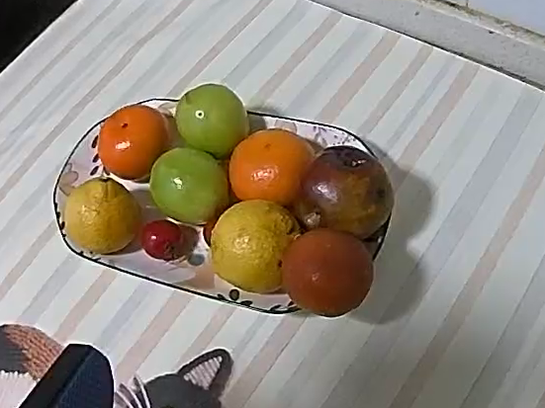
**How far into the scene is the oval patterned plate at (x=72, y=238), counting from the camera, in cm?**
41.9 cm

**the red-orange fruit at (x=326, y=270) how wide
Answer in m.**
0.054 m

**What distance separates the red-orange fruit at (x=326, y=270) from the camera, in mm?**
349 mm

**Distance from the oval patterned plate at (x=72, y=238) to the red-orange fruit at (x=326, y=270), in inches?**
8.0 in

